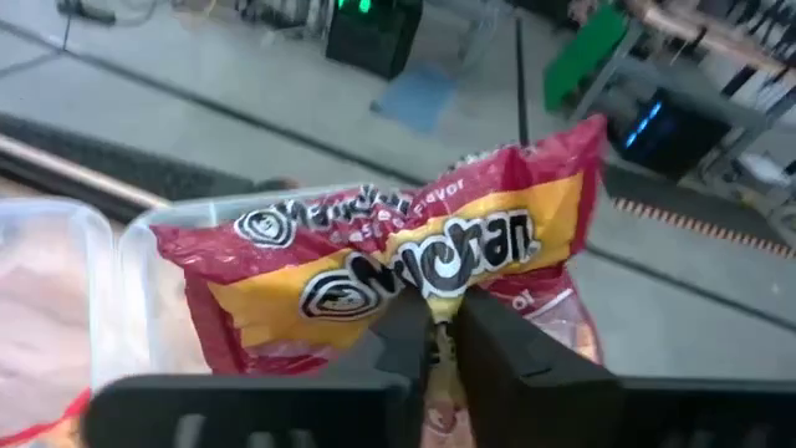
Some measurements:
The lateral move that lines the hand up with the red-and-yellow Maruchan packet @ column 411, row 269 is 0.009 meters to the left.
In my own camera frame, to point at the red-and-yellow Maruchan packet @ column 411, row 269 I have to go up.
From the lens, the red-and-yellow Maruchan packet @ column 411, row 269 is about 0.095 meters away.
